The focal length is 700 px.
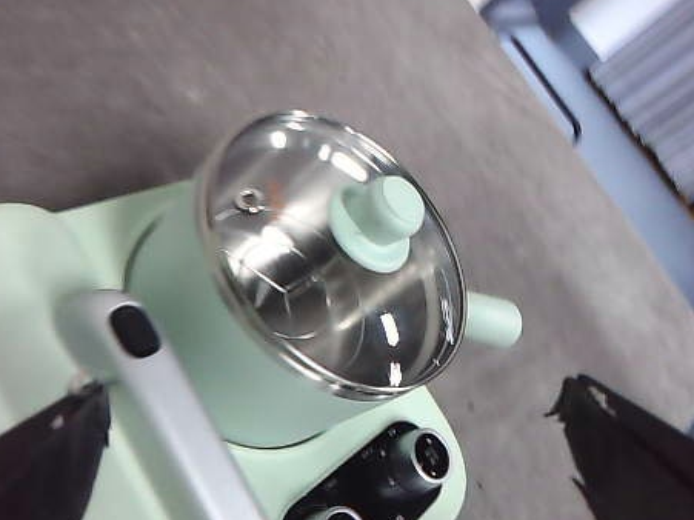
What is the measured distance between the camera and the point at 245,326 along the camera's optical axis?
298mm

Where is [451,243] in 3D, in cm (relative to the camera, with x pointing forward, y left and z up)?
(38.6, -5.8, 0.9)

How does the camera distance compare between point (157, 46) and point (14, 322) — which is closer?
point (14, 322)

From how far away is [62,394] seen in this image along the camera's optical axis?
0.943ft

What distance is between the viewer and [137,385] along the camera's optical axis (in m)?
0.27

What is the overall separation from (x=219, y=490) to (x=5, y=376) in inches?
3.78

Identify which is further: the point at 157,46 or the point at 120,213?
the point at 157,46

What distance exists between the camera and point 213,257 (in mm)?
299

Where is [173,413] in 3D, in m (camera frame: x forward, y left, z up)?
(0.274, 0.068, -0.060)

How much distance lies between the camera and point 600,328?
75.2cm

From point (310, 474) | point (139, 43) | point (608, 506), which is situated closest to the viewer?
point (608, 506)

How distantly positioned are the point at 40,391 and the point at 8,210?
86mm

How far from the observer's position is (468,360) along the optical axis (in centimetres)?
59.6

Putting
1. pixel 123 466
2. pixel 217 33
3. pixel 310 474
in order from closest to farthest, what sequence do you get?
pixel 123 466
pixel 310 474
pixel 217 33

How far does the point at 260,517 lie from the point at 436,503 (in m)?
0.18

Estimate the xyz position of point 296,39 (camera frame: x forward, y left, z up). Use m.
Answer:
(0.670, 0.049, 0.215)

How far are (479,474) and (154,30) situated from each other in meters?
0.43

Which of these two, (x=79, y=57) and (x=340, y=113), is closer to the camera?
(x=79, y=57)

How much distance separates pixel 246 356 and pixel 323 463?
0.11m

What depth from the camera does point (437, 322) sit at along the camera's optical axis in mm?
365

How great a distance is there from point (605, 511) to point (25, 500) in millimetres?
84

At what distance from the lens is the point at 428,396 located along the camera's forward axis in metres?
0.47

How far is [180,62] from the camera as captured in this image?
0.56 metres
